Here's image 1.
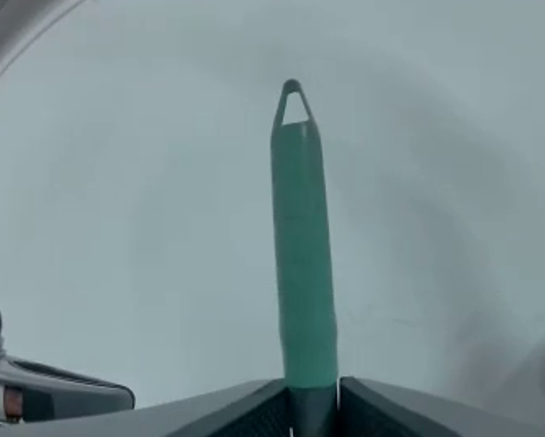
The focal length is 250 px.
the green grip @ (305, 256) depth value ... 10 centimetres.
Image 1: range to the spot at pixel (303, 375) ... 8 centimetres.
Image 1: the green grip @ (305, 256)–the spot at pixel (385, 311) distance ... 29 centimetres.
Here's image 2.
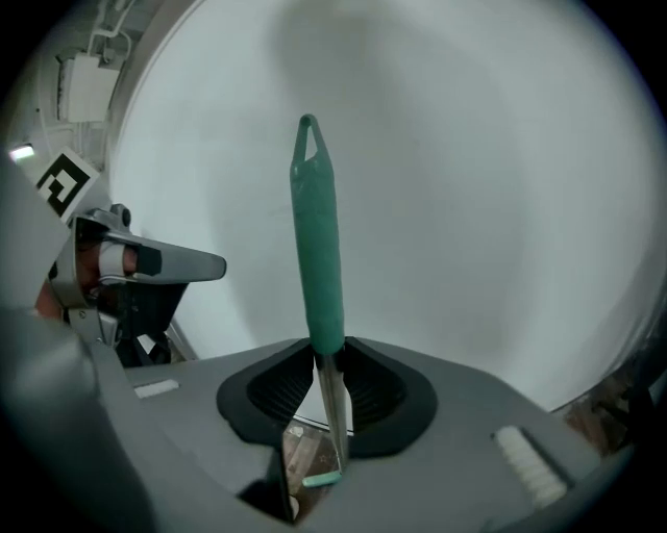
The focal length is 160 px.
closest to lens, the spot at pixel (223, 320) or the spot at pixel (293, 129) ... The spot at pixel (293, 129).
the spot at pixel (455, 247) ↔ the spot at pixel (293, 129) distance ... 28 centimetres.
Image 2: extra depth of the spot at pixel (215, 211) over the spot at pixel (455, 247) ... 10 centimetres.
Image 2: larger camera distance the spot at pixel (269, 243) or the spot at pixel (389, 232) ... The spot at pixel (269, 243).
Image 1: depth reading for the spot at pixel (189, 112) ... 47 centimetres.
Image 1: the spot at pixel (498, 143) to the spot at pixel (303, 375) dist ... 48 centimetres.
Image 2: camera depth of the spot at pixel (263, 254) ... 28 centimetres.
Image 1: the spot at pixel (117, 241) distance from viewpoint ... 46 centimetres.
